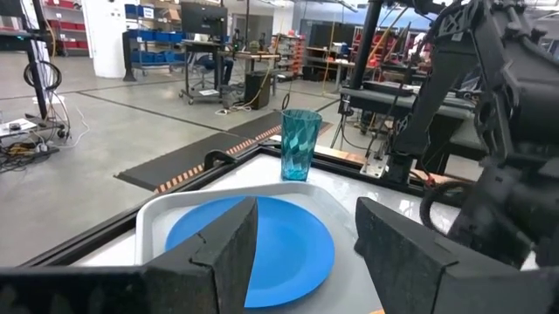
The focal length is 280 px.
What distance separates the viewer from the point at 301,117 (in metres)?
0.67

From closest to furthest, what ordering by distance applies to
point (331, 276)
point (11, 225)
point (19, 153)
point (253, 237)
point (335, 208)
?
point (253, 237) → point (331, 276) → point (335, 208) → point (11, 225) → point (19, 153)

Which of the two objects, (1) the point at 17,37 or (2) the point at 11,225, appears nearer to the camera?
(2) the point at 11,225

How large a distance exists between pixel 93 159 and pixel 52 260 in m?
2.60

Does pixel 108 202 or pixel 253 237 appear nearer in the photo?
pixel 253 237

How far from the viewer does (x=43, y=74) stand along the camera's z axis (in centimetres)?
283.6

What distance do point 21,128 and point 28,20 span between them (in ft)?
3.21

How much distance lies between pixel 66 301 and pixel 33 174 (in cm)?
291.0

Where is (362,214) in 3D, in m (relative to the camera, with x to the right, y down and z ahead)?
(0.028, 0.019, 0.099)

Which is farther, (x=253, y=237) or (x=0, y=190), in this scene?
(x=0, y=190)

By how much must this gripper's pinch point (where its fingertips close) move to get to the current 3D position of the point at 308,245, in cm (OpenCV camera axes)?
(3.4, 12.2, 35.2)

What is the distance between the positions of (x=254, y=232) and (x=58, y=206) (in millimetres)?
2356

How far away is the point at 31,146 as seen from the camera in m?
2.57

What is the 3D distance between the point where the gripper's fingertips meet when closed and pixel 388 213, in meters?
0.03

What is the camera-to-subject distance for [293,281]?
15.36 inches

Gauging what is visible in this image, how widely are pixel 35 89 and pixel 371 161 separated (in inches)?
139.06

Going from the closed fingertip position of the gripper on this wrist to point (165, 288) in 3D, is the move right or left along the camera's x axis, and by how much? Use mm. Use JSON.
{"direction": "left", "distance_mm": 26}

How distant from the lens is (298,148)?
2.140 ft

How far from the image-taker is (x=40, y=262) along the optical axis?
37.2 cm

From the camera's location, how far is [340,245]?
0.49 m

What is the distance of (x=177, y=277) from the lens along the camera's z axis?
0.04 metres

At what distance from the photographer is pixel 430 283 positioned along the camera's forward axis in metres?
0.06

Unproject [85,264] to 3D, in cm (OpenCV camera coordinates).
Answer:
(-27.5, 14.7, 39.1)

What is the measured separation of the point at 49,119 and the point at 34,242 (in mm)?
2071

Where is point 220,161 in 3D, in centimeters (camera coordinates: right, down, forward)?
(-16.4, 0.6, 75.5)

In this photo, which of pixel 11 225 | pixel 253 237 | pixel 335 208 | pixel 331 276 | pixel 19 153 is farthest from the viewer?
pixel 19 153

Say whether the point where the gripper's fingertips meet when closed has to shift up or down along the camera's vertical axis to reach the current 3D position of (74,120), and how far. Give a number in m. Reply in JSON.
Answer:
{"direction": "up", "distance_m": 0.483}
